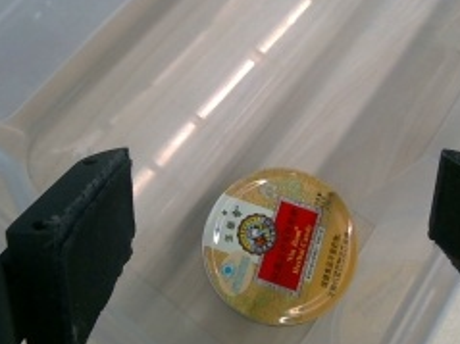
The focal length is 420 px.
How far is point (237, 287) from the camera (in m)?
0.179
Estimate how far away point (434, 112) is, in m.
0.240
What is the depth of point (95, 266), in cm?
7.6
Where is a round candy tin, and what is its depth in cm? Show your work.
Pixel: (278, 231)
Opposite edges: (280, 170), (280, 323)
Span in pixels = 323 - 170 = 153 px
True span ≈ 6.7 cm
Depth = focal length × true span / span in pixels = 420 × 6.7 / 153 = 18.4 cm
